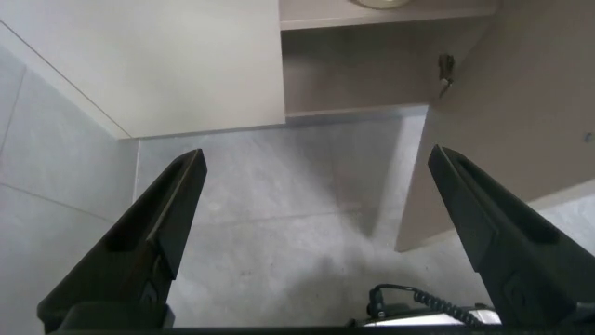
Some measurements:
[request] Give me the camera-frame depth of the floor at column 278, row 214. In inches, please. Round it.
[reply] 31
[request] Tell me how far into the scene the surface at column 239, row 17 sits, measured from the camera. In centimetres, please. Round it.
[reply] 46
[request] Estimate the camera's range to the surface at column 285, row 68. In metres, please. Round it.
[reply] 0.78
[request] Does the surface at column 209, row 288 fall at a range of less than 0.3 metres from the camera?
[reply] no
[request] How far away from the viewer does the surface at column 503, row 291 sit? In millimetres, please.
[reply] 83
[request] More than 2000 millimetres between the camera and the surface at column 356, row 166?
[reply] no
